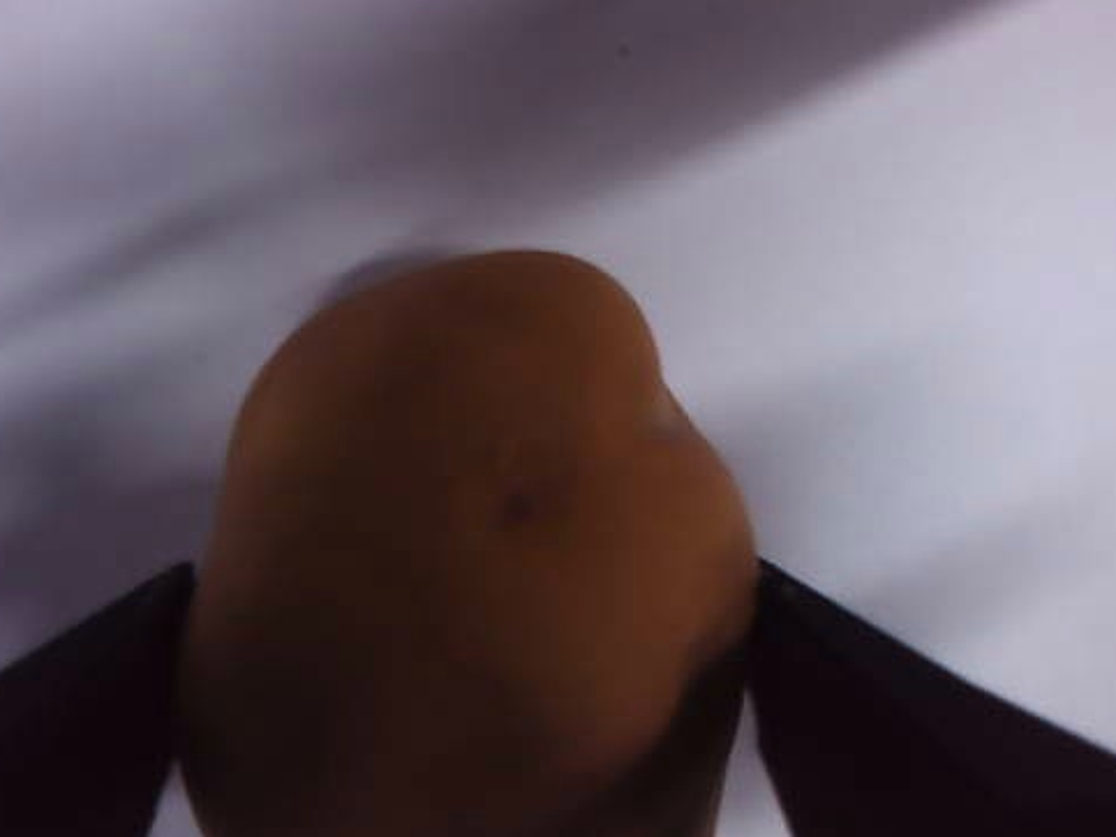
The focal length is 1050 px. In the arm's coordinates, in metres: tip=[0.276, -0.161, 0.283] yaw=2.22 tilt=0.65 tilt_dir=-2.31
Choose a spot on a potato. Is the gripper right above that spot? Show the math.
Potato: pixel (486, 590)
Going straight down, the gripper lands at: (465, 597)
Gap right in the picture ~ 0.008 m
Gap up in the picture ~ -0.003 m
Picture right, in the arm's axes = (cos(yaw), sin(yaw)) = (cos(2.22), sin(2.22)) = (-0.605, 0.797)
Picture up, in the arm's axes = (-sin(yaw), cos(yaw)) = (-0.797, -0.605)
Move = gap right * picture right + gap up * picture up = 0.008 * (-0.605, 0.797) + (-0.003) * (-0.797, -0.605) = (-0.002, 0.008) m
Goal = tip + move = (0.276, -0.161) + (-0.002, 0.008) = (0.274, -0.153) m
Distance to move = sqrt((-0.002)**2 + 0.008**2) = 0.008 m
Lined up (within 0.02 m)? 0.008 < 0.02, so yes
